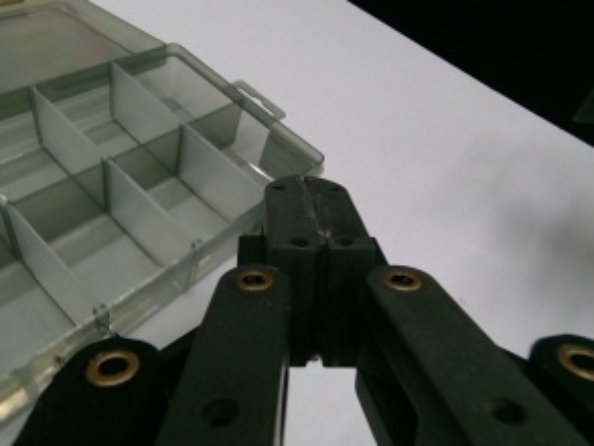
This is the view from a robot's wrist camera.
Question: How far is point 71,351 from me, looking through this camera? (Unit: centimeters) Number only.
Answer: 15.4

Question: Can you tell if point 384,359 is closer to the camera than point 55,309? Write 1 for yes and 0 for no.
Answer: 1

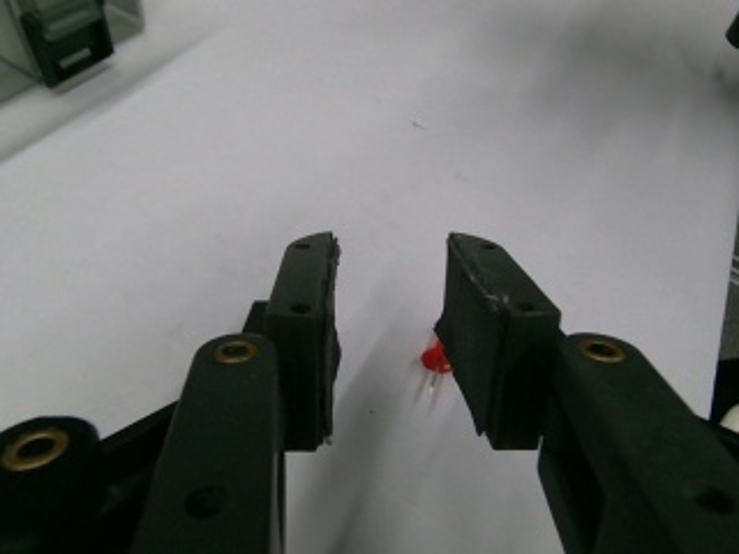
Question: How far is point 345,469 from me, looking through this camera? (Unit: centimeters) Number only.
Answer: 11.6

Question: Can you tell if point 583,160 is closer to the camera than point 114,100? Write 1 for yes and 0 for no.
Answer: 0

